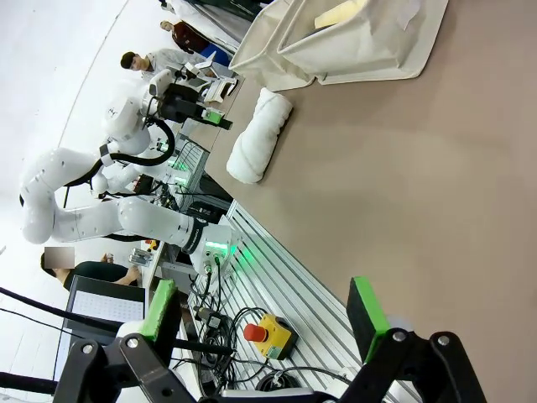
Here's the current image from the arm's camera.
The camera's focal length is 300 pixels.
the white towel real-world length: 8.2 in.
the white towel est. width: 2.9 in.
camera depth of the white towel: 25.2 in.
farther one between the basket and the red stop button: The red stop button.
